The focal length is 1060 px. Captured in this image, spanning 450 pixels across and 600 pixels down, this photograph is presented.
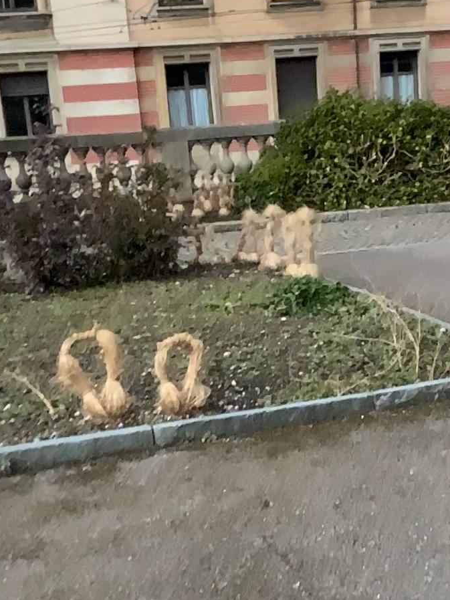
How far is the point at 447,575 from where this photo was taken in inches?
118

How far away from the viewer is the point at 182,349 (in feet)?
15.1

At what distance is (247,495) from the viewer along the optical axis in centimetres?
372

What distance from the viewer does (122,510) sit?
12.1ft

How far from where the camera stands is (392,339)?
15.3ft

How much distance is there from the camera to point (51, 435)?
438 cm

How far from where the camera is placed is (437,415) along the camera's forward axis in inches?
170
